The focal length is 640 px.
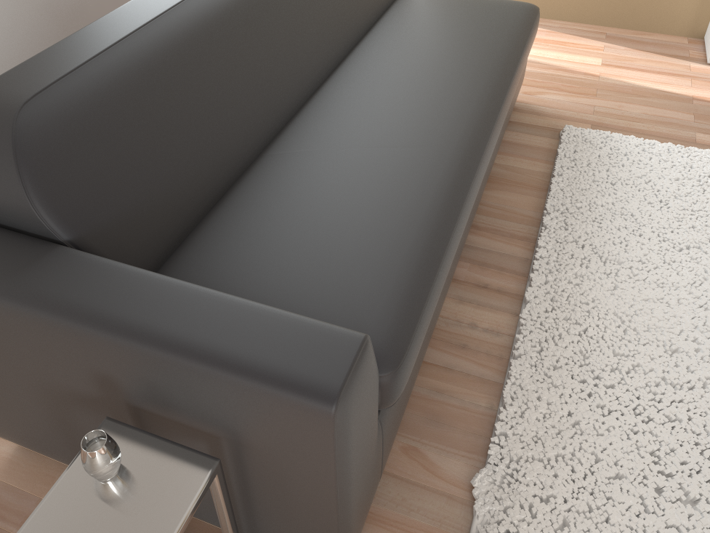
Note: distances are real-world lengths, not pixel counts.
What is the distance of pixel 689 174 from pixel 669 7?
1.42 metres

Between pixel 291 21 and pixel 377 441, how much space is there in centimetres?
124

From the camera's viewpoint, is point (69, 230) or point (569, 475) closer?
point (69, 230)

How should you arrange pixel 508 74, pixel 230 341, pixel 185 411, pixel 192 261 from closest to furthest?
pixel 230 341 < pixel 185 411 < pixel 192 261 < pixel 508 74

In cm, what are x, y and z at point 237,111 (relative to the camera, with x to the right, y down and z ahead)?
(-31, -40, 163)

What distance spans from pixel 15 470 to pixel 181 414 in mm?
732

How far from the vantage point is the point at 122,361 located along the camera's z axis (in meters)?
1.09

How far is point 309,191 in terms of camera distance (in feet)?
5.24

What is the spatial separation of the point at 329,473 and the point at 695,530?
893 mm

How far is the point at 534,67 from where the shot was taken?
3100 mm

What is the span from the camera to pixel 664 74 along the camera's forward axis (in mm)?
3037

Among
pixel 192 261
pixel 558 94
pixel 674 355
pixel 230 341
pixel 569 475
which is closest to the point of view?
pixel 230 341

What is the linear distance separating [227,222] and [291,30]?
28.0 inches

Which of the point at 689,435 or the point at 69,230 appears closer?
the point at 69,230

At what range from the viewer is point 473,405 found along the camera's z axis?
1719 mm

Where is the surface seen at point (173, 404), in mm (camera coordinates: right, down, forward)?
(-309, 232, 1122)

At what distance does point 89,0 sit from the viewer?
2.39 m

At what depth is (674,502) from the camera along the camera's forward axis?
153 centimetres

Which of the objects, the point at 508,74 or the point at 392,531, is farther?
the point at 508,74

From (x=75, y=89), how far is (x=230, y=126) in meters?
0.41

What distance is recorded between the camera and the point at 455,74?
205cm

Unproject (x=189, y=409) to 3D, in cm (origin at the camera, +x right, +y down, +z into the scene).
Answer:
(-28, 24, 111)

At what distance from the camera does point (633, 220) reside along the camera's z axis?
7.19ft
